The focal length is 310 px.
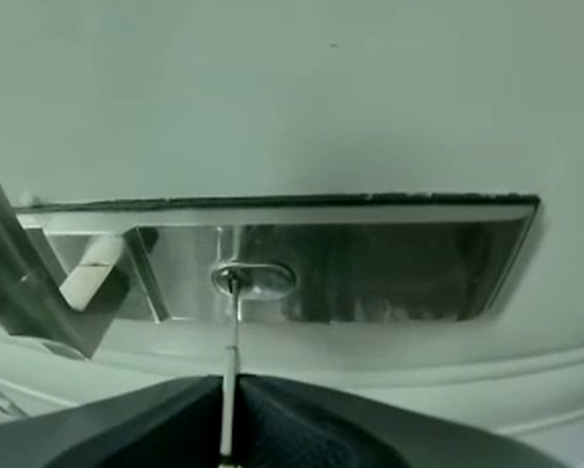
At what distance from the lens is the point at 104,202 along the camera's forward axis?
0.410 ft

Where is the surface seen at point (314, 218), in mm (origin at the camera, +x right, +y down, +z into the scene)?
(9, -6, 123)

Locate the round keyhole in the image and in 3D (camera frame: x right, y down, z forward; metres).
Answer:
[247, 281], at (-0.020, 0.022, 0.138)

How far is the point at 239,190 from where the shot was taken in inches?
4.86

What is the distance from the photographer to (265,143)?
0.113m

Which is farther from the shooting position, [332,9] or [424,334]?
[424,334]

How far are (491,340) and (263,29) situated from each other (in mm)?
221

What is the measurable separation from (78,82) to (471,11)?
146 millimetres

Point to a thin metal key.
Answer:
(228, 381)

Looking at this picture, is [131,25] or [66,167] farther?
[66,167]

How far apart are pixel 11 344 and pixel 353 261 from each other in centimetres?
32.0

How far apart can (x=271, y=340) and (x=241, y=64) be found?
0.153m

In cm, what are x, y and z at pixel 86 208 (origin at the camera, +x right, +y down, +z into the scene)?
(-9.7, -1.2, 12.5)

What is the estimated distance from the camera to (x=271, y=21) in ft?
0.291

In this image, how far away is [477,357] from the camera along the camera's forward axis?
7.86 inches

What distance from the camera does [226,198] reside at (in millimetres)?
125

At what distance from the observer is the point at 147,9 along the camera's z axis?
0.083 metres

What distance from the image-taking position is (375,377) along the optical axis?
208 mm

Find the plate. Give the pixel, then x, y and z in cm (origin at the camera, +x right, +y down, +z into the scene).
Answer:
[395,263], at (4.6, 1.3, 13.6)

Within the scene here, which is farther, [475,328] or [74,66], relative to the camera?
[475,328]
